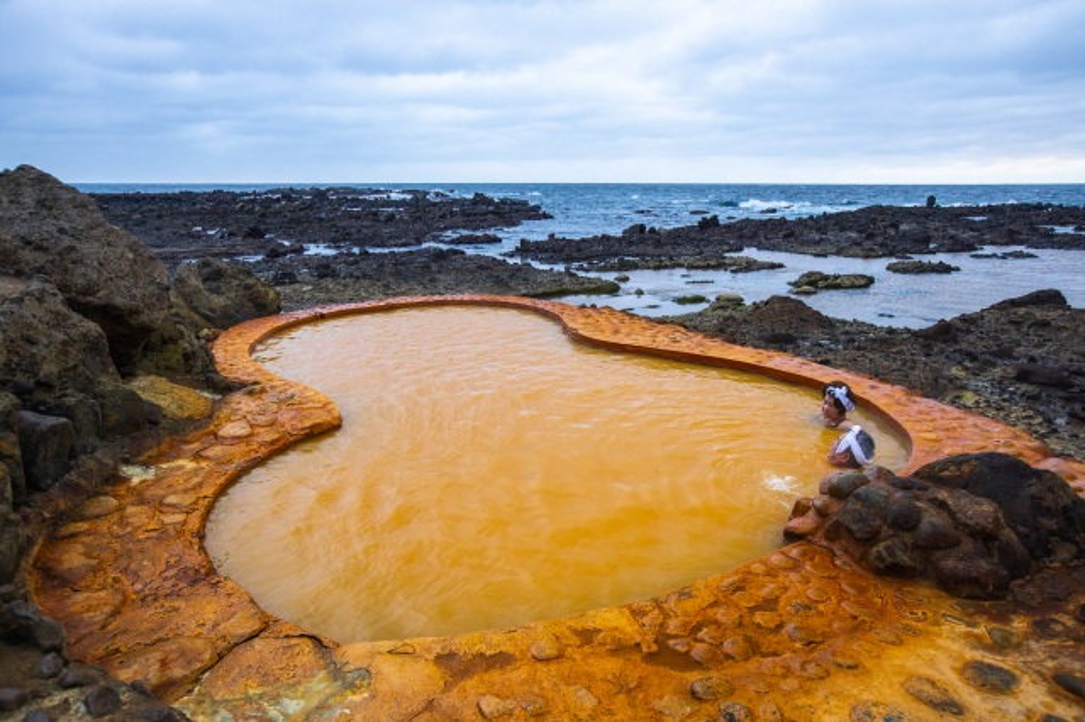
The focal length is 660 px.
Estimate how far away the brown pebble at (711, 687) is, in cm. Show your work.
Edge pixels: (690, 692), (730, 685)
True size ≈ 16.2 cm
Size in pixels = √((730 − 690)² + (692 − 685)²) = 41 px
Distance = focal length × true size / size in pixels = 660 × 16.2 / 41 = 260.8 cm
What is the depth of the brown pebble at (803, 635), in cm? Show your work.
Edge pixels: (783, 628), (823, 641)
True size ≈ 18.7 cm
Size in pixels = √((823 − 783)² + (641 − 628)²) = 42 px
Distance = focal length × true size / size in pixels = 660 × 18.7 / 42 = 293.9 cm
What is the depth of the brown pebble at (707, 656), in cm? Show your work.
Edge pixels: (689, 652), (724, 658)
True size ≈ 15.3 cm
Size in pixels = √((724 − 689)² + (658 − 652)²) = 36 px
Distance = focal length × true size / size in pixels = 660 × 15.3 / 36 = 280.5 cm
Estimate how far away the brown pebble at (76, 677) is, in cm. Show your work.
Edge pixels: (57, 677), (100, 677)
True size ≈ 14.6 cm
Size in pixels = 100 − 57 = 43 px
Distance = focal length × true size / size in pixels = 660 × 14.6 / 43 = 224.1 cm
